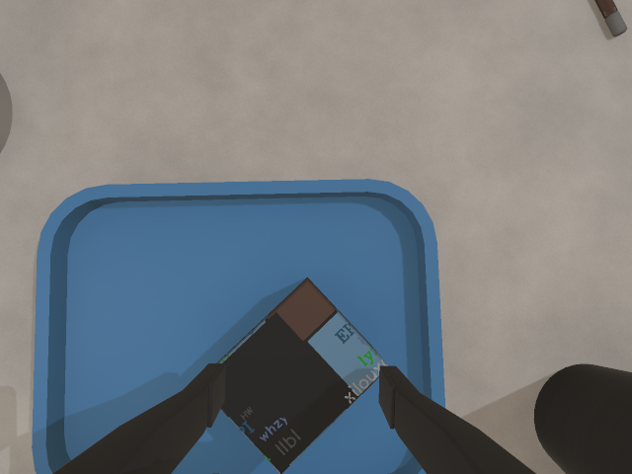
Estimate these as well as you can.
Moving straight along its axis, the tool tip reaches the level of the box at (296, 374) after 0.01 m.
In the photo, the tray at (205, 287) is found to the left of the gripper.
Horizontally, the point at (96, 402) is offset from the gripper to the left.
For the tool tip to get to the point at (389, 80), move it 0.05 m right, 0.16 m up and 0.06 m forward.
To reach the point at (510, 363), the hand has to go right.
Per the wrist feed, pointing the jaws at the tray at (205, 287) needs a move up.
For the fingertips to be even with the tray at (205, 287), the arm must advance 0.05 m.
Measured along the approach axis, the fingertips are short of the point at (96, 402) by 0.05 m.
